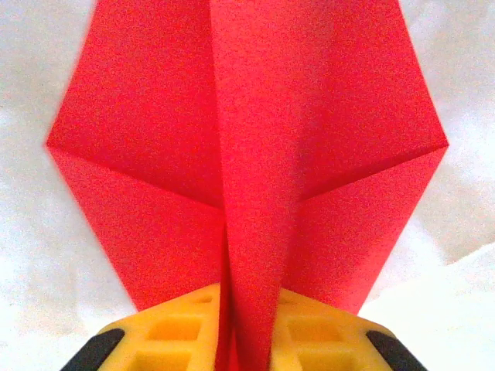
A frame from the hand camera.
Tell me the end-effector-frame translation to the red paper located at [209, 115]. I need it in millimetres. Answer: left: 10 mm, up: 54 mm and forward: 13 mm
